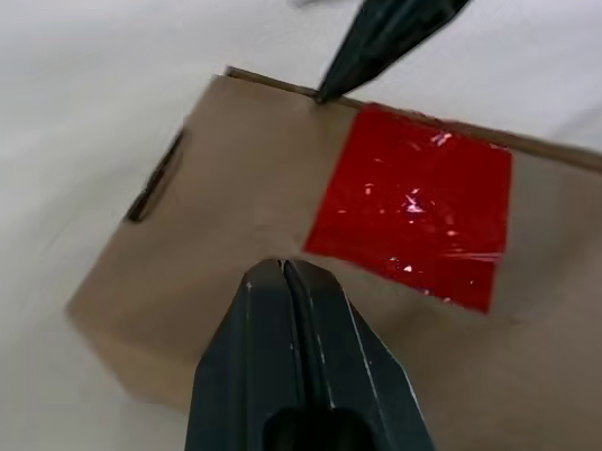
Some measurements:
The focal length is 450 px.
Across, is the tape bigger than 0.8in?
yes
Give me the depth of the tape. (Unit: inches) Just the number.
4.4
